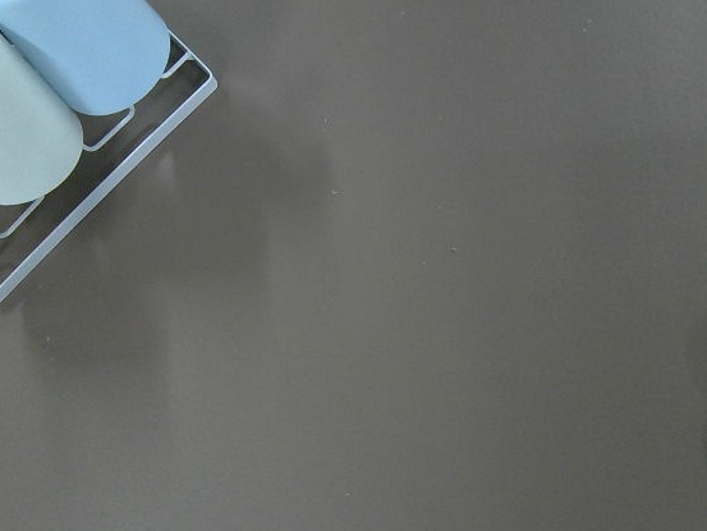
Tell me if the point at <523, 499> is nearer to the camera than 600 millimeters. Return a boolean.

True

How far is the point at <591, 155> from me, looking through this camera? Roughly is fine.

403 millimeters.

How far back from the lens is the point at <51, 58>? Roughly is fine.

300 millimeters.

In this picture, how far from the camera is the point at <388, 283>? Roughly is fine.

398 millimeters.

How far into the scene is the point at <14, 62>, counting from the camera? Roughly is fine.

291 millimeters.

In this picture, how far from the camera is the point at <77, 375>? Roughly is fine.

400 millimeters.

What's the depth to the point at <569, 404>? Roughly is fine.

378 millimeters.

